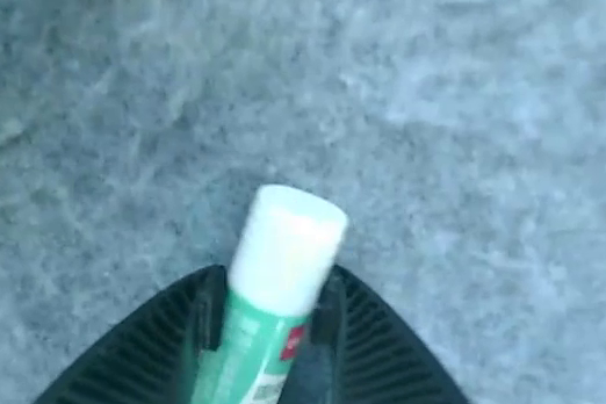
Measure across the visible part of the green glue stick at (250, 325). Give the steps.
Actual span ≈ 1.7 cm
Opposite edges: (225, 317), (298, 342)
Span in pixels = √((298 - 225)² + (342 - 317)²) = 77 px
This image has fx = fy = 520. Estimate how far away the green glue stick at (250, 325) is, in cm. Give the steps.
Distance = focal length · actual span / span in pixels = 520 · 1.7 / 77 = 11.5 cm
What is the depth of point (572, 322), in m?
0.12
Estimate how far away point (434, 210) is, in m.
0.11
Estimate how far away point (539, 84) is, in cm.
10.4
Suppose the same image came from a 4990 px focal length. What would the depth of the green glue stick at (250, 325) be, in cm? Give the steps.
Distance = focal length · actual span / span in pixels = 4990 · 1.7 / 77 = 110.2 cm
